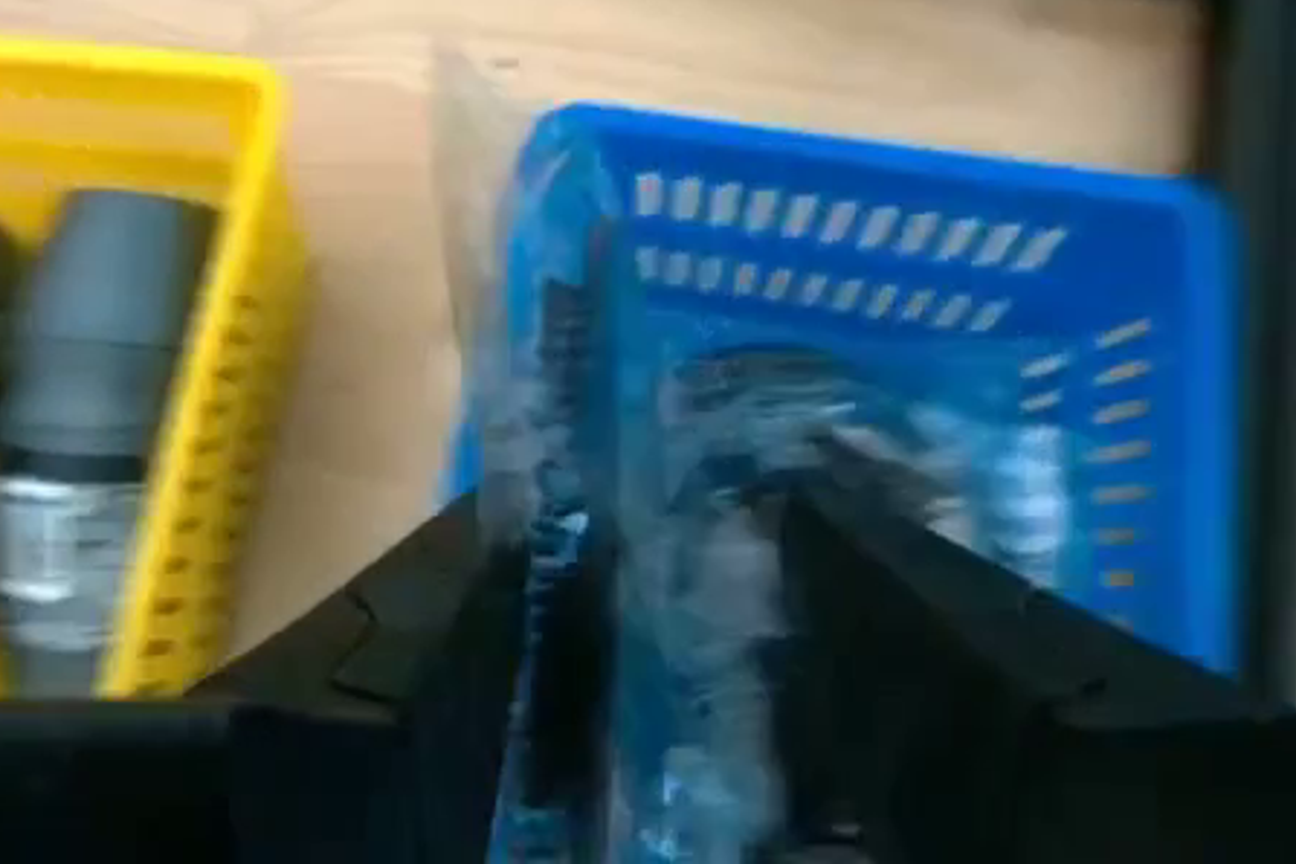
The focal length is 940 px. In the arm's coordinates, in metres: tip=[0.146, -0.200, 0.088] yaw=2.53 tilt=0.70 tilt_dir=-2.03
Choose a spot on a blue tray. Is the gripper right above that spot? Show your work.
Blue tray: pixel (935, 198)
Where the gripper would land: (666, 582)
Gap right in the image ≈ 0.052 m
Gap up in the image ≈ 0.063 m
Image right, in the arm's axes = (cos(yaw), sin(yaw)) = (cos(2.53), sin(2.53)) = (-0.819, 0.574)
Image up, in the arm's axes = (-sin(yaw), cos(yaw)) = (-0.574, -0.819)
Move = gap right × image right + gap up × image up = 0.052 × (-0.819, 0.574) + 0.063 × (-0.574, -0.819) = (-0.079, -0.022) m
Target = tip + move = (0.146, -0.200) + (-0.079, -0.022) = (0.067, -0.222) m
Length of the move = √((-0.079)² + (-0.022)²) = 0.082 m
Lined up (within 0.02 m)? 0.082 ≥ 0.02, so no
